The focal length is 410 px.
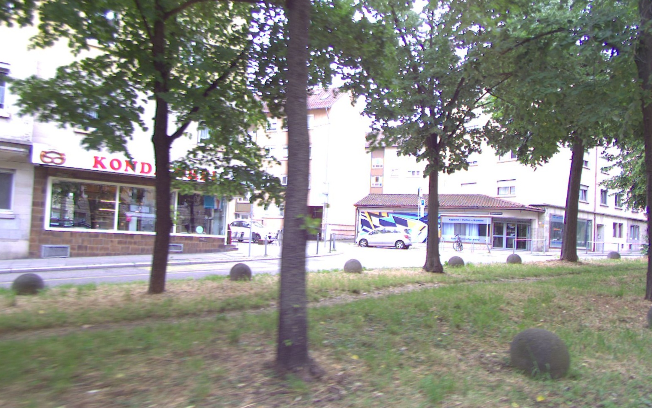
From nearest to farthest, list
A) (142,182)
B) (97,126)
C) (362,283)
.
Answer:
(97,126) → (362,283) → (142,182)

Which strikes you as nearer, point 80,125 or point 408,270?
point 80,125

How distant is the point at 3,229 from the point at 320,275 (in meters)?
12.1

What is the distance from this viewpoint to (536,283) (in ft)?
28.5

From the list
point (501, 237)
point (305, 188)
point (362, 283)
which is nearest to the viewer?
point (305, 188)

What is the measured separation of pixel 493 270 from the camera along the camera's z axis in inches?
449

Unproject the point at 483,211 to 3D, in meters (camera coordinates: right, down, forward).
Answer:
(12.37, 0.63, 33.10)

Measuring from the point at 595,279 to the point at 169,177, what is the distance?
956cm

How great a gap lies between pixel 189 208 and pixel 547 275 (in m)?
17.3

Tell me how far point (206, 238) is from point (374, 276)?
34.5ft

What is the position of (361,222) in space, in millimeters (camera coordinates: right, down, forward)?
(3148, 1583, 37145)

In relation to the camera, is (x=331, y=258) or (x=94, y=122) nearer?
(x=94, y=122)

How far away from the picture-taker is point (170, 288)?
7579 mm

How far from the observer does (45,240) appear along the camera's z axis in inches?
574

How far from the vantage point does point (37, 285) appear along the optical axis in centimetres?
682

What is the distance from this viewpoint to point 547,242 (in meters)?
33.6

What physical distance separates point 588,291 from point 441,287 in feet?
8.83

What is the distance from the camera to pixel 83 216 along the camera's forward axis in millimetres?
19164

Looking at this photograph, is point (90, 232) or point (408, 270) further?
point (90, 232)

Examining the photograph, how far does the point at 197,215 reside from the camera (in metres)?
22.1

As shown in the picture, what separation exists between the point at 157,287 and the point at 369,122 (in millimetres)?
4640

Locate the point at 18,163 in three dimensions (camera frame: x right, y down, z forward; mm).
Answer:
(-10989, -1395, 14304)

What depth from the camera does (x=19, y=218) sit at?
46.8ft
